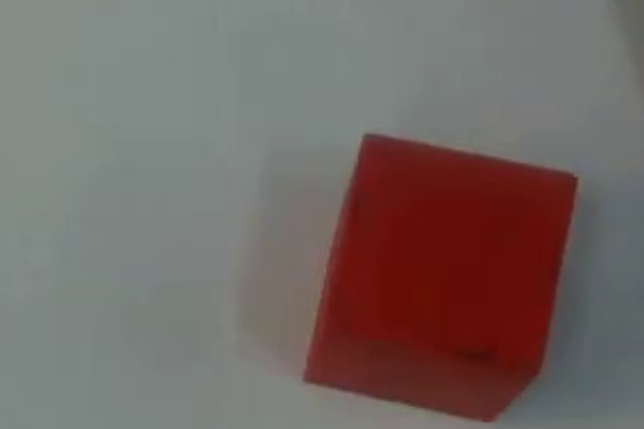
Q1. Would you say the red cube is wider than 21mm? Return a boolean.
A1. True

